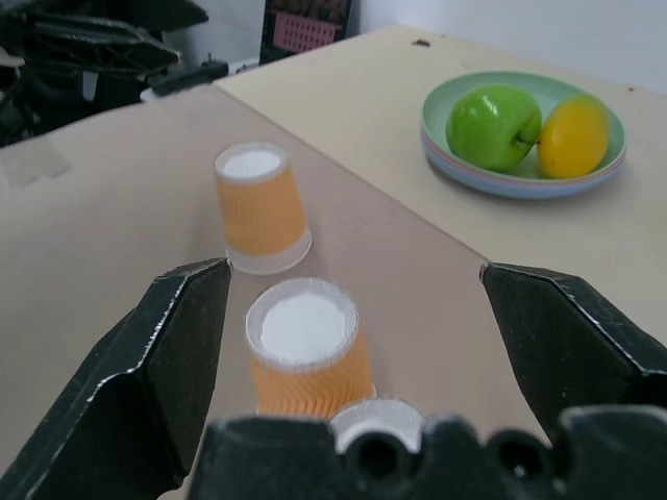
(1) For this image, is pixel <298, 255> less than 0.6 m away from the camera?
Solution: yes
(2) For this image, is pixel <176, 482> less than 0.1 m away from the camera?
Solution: yes
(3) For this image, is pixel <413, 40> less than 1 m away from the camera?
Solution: yes
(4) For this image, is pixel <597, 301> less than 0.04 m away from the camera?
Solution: no
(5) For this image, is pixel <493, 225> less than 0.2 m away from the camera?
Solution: no
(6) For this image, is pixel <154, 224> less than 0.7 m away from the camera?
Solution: yes
